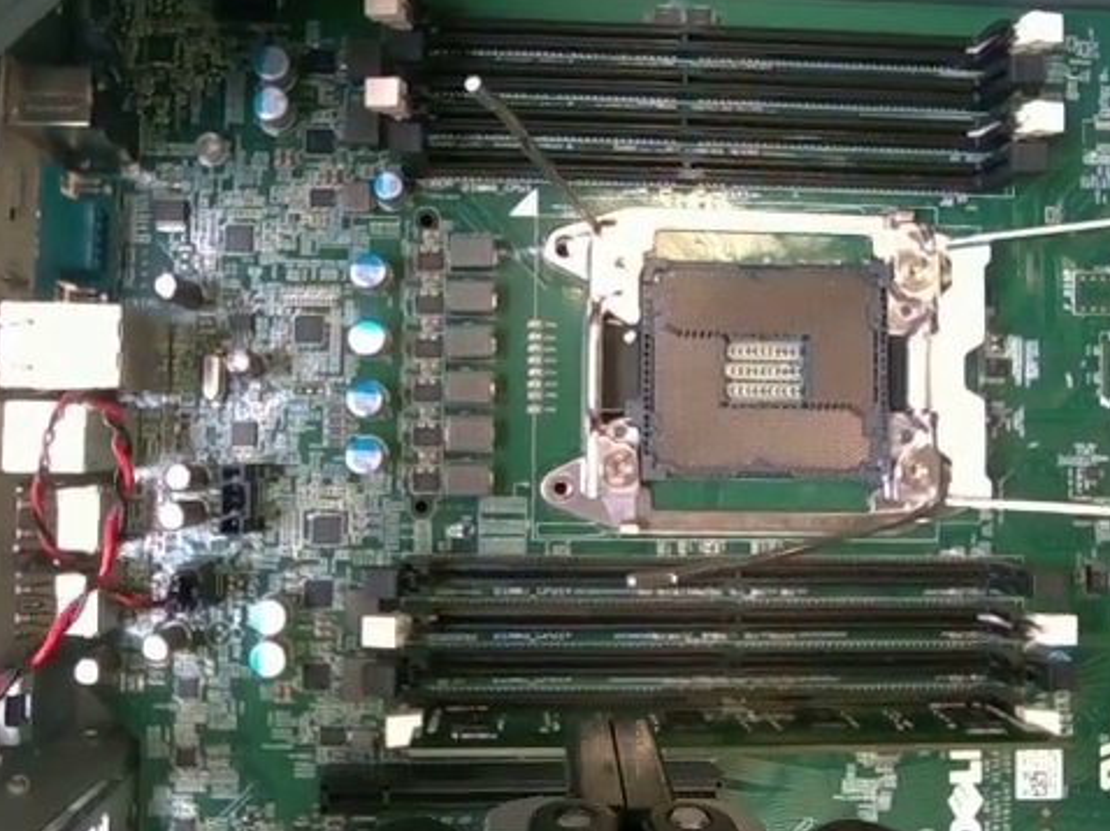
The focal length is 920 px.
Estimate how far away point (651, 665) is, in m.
0.212
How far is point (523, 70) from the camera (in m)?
0.215
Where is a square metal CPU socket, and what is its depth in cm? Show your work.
Location: (762, 356)
Edge pixels: (642, 370), (885, 370)
Apparent span = 885 − 642 = 243 px
Actual span ≈ 5.9 cm
Distance from the camera = focal length × actual span ÷ apparent span = 920 × 5.9 ÷ 243 = 22.3 cm
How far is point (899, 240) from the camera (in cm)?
21.9
